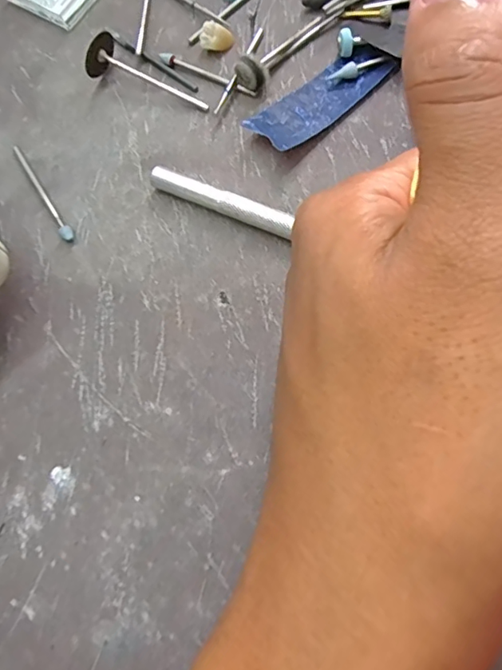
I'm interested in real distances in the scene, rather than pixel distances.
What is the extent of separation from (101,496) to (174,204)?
96 millimetres

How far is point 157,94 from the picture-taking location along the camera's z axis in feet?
0.624

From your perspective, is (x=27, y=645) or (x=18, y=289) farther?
(x=18, y=289)

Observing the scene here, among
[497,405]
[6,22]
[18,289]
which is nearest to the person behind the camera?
[497,405]

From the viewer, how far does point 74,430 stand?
17.1 cm

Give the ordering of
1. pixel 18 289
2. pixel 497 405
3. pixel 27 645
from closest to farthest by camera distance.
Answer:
pixel 497 405 → pixel 27 645 → pixel 18 289

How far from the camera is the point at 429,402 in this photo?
74mm

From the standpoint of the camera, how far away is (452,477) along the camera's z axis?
0.071 meters

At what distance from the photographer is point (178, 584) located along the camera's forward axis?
159mm

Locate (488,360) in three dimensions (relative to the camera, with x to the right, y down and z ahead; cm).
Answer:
(3.4, 0.4, 7.1)

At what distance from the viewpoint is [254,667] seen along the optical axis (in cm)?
8.4

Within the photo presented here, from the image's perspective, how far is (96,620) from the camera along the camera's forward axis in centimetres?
16.1

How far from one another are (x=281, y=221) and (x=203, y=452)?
0.252 ft

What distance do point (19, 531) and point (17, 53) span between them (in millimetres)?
175

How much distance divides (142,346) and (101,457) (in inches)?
1.38

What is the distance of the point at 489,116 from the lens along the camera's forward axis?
0.070m

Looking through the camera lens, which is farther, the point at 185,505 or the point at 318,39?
the point at 318,39

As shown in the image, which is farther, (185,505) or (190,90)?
(190,90)

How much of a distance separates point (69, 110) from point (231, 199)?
0.077 m

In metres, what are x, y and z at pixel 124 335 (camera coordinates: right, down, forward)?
(-0.041, -0.001, 0.175)

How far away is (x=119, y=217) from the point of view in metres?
0.184

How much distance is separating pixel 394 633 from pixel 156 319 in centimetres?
12.1

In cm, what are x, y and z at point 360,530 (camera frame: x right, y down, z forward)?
(1.7, 2.8, 7.9)
